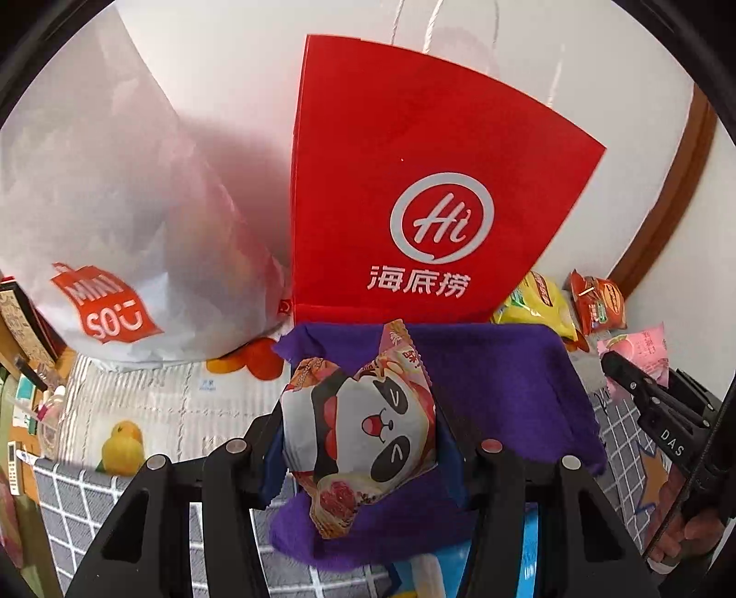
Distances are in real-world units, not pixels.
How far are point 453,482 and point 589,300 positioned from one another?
0.512 m

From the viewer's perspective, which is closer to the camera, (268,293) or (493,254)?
(493,254)

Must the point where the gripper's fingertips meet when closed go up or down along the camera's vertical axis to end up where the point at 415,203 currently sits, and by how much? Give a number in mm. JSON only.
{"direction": "up", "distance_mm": 116}

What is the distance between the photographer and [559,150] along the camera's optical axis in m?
0.140

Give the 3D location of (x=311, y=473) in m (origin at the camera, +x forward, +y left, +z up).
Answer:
(0.078, 0.016, -0.048)

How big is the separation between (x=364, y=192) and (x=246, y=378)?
0.197m

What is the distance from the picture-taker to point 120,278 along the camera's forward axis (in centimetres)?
13.2

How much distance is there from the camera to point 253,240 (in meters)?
0.235

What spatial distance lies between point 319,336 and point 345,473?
0.195 metres

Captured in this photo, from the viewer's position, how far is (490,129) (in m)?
0.137

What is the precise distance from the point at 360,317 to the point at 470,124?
7.69 inches

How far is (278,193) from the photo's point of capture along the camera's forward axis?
0.268m

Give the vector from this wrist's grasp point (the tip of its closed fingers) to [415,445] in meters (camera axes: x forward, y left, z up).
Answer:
(-0.049, -0.017, -0.005)

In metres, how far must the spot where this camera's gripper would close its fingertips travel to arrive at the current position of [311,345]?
0.134

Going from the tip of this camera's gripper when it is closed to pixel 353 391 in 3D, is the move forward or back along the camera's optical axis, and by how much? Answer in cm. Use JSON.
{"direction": "back", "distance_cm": 4.8}

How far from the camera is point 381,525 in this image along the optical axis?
0.182 meters

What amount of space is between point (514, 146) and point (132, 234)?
24.4 centimetres

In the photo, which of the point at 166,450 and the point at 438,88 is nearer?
the point at 438,88

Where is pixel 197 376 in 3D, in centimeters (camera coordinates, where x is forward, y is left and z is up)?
(24.0, 16.2, -5.6)

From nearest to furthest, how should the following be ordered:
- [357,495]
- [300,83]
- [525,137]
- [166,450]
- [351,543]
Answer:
1. [357,495]
2. [300,83]
3. [525,137]
4. [351,543]
5. [166,450]

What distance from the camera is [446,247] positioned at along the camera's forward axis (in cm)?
21.8

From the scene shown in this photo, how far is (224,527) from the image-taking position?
43mm

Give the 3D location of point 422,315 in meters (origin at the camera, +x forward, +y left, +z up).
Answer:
(0.282, -0.061, 0.004)

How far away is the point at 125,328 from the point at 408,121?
251 mm

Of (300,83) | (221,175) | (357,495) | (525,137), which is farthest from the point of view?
(221,175)

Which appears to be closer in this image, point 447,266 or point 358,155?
point 358,155

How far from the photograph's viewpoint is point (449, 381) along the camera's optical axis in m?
0.286
